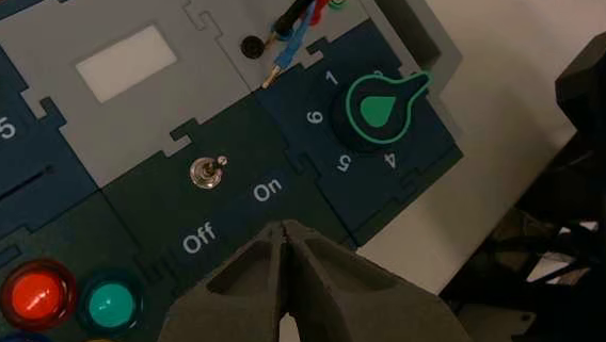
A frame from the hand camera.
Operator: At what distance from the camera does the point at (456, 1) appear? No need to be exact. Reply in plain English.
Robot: Close to 45 centimetres.
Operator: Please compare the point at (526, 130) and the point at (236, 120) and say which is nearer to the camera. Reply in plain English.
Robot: The point at (236, 120) is in front.
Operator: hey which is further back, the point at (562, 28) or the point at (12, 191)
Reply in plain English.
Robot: The point at (562, 28) is the more distant one.
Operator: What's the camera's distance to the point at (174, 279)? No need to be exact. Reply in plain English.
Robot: Maybe 23 centimetres.
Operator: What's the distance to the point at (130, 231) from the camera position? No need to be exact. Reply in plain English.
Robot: Close to 22 centimetres.
